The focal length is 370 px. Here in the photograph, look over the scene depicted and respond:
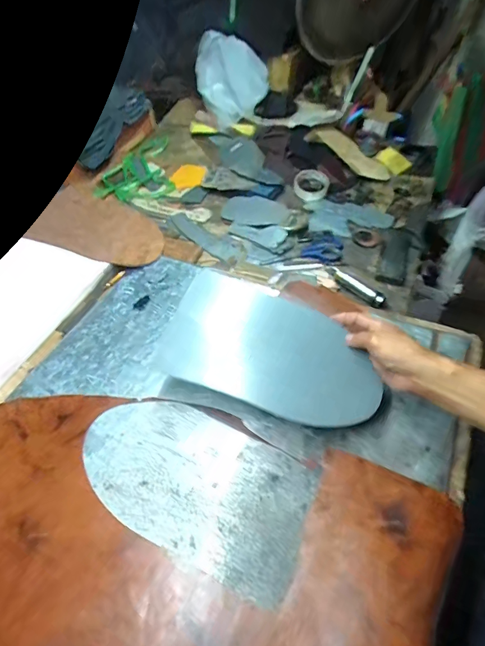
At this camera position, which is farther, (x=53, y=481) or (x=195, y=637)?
(x=53, y=481)

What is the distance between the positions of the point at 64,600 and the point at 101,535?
2.77 inches

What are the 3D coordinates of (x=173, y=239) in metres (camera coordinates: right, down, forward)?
(-0.159, -0.194, 0.866)

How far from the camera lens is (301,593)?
1.352 ft

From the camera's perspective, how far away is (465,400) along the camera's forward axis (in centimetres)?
41.3

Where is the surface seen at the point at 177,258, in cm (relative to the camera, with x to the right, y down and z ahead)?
(-13.6, -13.6, 78.6)

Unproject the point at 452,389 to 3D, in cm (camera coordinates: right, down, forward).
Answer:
(23.5, 7.4, 41.9)

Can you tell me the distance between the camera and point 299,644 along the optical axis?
38.3 cm

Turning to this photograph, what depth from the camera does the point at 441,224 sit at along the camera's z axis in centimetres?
112.0

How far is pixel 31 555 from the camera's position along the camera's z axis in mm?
451

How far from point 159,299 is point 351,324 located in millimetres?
362

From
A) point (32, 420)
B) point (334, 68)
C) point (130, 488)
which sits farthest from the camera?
point (334, 68)

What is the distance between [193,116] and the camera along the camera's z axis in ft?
3.750

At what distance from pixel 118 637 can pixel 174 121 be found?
123.1cm

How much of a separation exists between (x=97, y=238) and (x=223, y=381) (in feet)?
1.526

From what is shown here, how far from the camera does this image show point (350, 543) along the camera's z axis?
43.3 cm

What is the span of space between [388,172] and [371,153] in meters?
0.128

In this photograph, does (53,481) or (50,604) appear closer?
(50,604)

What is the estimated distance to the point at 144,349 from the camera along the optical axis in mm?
640

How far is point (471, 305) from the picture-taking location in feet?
5.121

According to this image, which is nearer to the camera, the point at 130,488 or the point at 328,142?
the point at 130,488

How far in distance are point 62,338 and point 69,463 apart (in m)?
0.240

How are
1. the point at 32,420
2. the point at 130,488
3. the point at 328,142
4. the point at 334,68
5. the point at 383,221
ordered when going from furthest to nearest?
the point at 334,68 > the point at 328,142 > the point at 383,221 > the point at 32,420 > the point at 130,488
